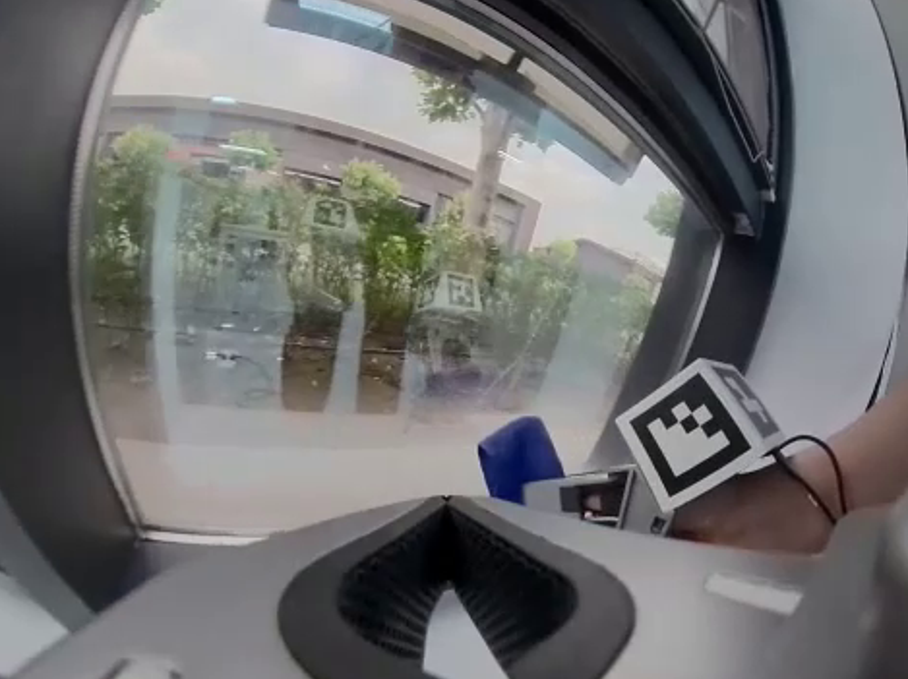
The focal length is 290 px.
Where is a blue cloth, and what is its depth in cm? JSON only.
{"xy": [517, 455], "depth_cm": 25.3}
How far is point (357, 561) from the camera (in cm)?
6.3
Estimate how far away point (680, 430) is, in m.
0.14
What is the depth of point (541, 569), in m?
0.06
